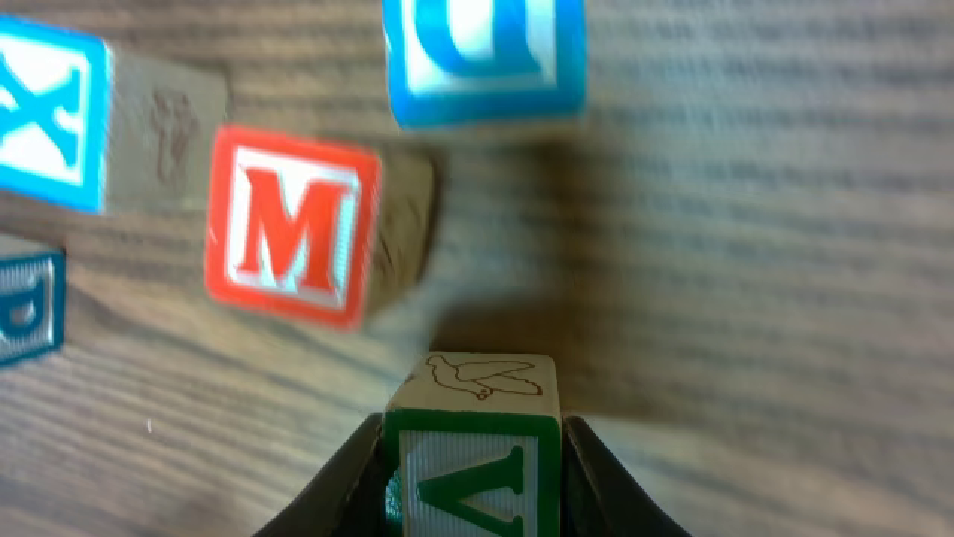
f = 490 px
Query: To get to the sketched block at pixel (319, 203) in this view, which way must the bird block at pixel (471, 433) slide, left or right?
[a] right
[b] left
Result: b
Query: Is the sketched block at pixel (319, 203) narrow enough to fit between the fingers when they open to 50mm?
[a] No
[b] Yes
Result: b
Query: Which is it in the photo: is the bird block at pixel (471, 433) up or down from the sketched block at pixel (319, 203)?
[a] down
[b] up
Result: a
